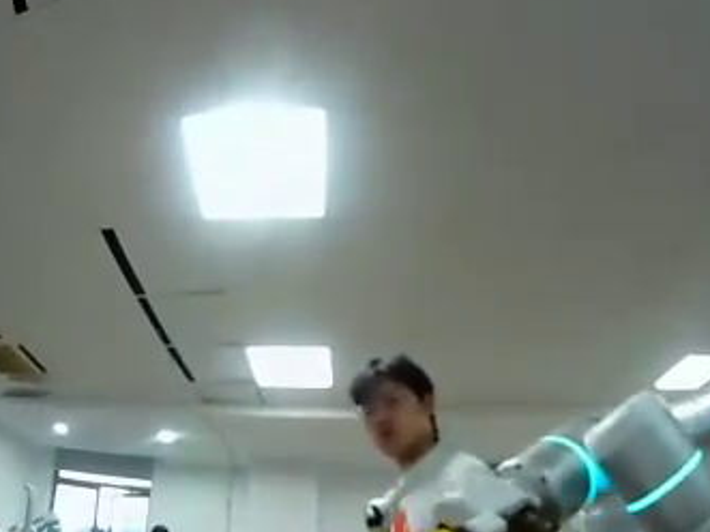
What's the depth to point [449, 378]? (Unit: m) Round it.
Roughly 3.48 meters
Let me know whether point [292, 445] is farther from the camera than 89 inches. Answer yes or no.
Yes
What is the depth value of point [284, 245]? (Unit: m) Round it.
Roughly 2.32 meters
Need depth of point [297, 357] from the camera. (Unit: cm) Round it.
Roughly 311 centimeters
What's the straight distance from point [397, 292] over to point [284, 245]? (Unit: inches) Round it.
Roughly 29 inches
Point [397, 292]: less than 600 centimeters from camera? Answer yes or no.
Yes
